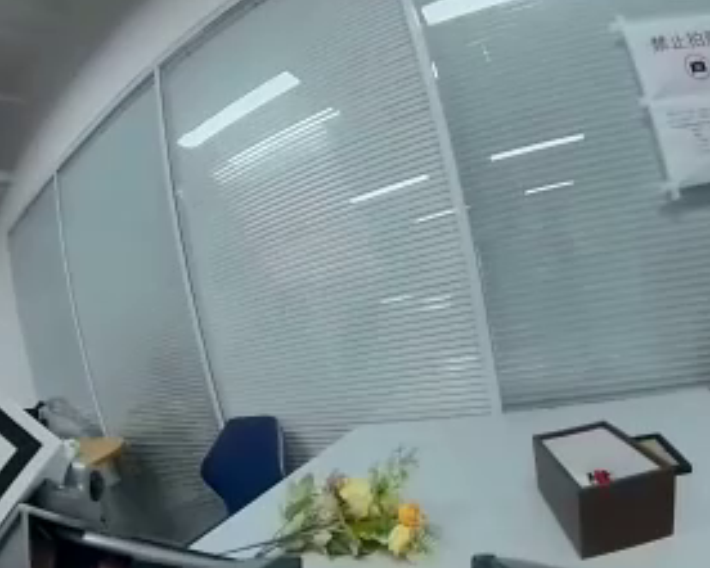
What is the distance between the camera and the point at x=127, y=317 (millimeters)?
1844 mm from the camera.
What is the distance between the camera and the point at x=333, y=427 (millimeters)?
1271 mm from the camera.
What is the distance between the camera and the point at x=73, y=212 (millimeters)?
2106 mm from the camera.
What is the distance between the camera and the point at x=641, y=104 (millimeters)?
845 mm from the camera.
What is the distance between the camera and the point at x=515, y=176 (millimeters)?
1002 mm from the camera.
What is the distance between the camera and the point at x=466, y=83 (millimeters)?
1062 mm from the camera.
